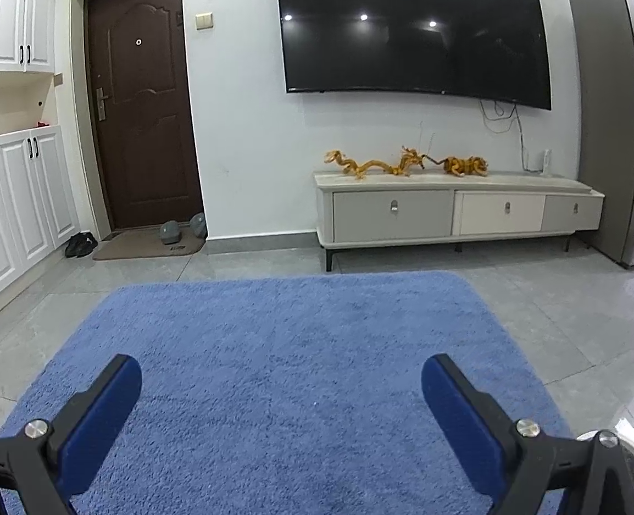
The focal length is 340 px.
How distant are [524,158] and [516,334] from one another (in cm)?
119.6

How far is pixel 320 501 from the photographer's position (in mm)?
202

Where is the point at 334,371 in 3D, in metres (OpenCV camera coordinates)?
(0.020, 0.118, 0.337)

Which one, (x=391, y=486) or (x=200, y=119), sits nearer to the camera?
(x=391, y=486)

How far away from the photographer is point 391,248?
5.826ft

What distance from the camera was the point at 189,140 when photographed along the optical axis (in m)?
2.096

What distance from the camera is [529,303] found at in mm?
1236

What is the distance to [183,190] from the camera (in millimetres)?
2235

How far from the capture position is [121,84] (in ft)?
6.171

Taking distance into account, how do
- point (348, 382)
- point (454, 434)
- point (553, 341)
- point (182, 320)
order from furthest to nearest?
1. point (553, 341)
2. point (182, 320)
3. point (348, 382)
4. point (454, 434)

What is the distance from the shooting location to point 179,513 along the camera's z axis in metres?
0.183

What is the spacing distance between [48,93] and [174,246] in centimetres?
152.8

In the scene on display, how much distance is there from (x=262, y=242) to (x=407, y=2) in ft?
4.886

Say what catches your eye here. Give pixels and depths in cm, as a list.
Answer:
- TV (413,20): 130.5 cm
- low cabinet (457,212): 150.4 cm

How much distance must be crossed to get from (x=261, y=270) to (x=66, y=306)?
1.017 meters

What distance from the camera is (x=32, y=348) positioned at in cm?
100.1

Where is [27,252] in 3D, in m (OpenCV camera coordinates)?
(-1.707, -0.031, 1.460)
